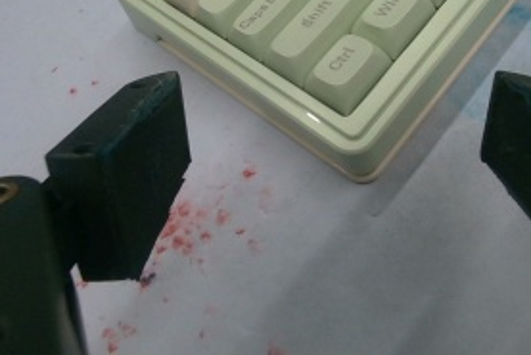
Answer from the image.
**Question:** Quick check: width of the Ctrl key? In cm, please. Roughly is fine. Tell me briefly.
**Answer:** About 2 centimeters, judging by the image.

